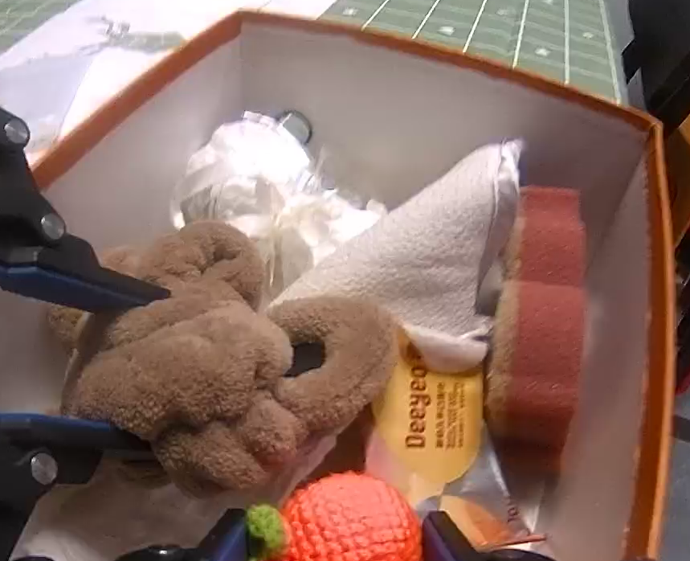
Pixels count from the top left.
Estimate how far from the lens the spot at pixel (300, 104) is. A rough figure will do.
318 millimetres
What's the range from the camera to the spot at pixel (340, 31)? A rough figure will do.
279 millimetres
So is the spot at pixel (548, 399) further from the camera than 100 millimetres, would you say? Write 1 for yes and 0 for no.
1
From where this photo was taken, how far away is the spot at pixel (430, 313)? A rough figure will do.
219 millimetres
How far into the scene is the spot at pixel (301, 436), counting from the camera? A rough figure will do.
166 millimetres
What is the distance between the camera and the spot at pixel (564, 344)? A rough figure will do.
202 millimetres
